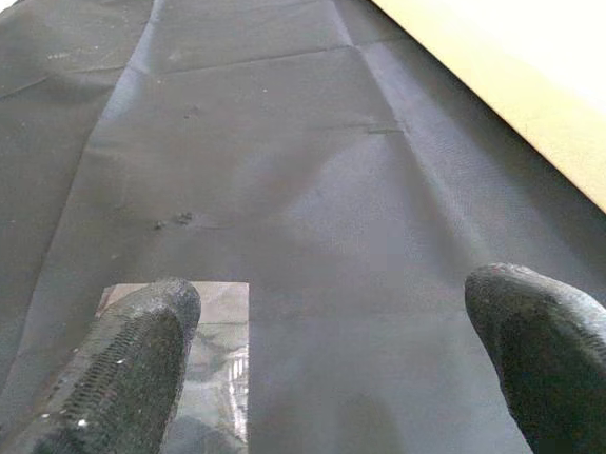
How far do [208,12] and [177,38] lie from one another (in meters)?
0.043

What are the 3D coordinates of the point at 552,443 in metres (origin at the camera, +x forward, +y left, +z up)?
(0.071, -0.042, -0.036)

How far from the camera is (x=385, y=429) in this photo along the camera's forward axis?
0.446 feet

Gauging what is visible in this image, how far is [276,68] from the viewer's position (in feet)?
0.964

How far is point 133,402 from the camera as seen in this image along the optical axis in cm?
6.6

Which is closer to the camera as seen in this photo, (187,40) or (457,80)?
(457,80)

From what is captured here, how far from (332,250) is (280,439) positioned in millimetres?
80

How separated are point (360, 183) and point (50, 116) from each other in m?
0.217

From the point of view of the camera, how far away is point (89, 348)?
0.068 meters

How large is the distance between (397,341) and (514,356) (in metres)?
0.078

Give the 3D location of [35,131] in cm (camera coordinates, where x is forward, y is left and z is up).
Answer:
(27.8, 17.3, 6.2)

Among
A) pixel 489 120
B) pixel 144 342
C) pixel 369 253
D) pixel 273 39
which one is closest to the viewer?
pixel 144 342

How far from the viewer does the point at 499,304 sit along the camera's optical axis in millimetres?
85

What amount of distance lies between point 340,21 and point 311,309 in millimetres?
240

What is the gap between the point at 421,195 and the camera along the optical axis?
202mm

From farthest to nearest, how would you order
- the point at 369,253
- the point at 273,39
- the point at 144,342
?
the point at 273,39 → the point at 369,253 → the point at 144,342

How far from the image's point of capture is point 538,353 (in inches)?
2.89

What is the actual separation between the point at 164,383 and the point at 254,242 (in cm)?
12.0

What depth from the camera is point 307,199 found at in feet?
0.683

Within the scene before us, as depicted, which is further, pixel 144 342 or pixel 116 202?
pixel 116 202

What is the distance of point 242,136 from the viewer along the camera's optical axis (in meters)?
0.249

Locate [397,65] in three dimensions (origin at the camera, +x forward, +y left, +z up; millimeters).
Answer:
(275, -61, 103)

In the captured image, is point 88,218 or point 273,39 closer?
point 88,218
